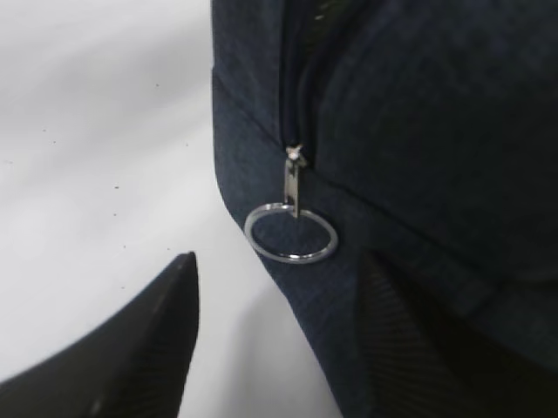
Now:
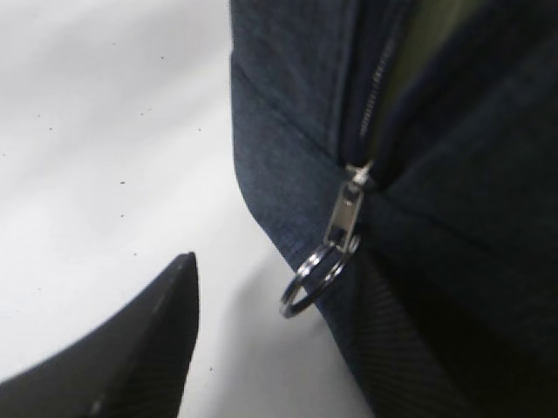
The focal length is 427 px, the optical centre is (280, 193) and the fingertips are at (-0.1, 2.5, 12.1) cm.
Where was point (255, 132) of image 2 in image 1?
[228, 130]
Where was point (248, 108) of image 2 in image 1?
[223, 110]
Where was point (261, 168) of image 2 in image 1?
[232, 163]
